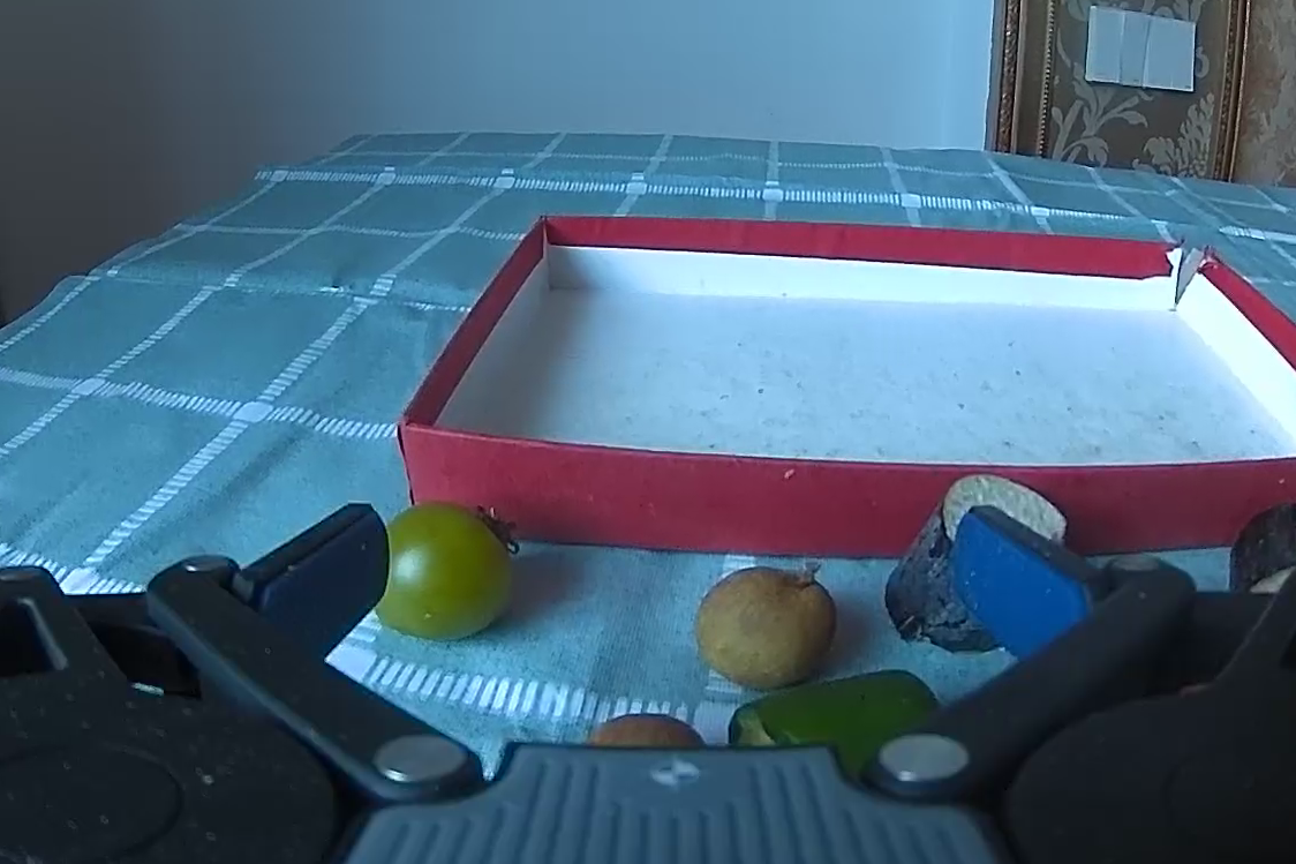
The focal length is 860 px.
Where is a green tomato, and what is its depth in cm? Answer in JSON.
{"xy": [452, 579], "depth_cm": 18.2}
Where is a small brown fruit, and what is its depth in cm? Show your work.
Pixel: (766, 621)
Edge pixels: (695, 628), (834, 628)
Apparent span = 834 - 695 = 139 px
Actual span ≈ 3.0 cm
Depth = focal length * actual span / apparent span = 860 * 3.0 / 139 = 18.6 cm
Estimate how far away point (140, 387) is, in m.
0.298
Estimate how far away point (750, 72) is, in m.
0.908
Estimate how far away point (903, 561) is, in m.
0.199
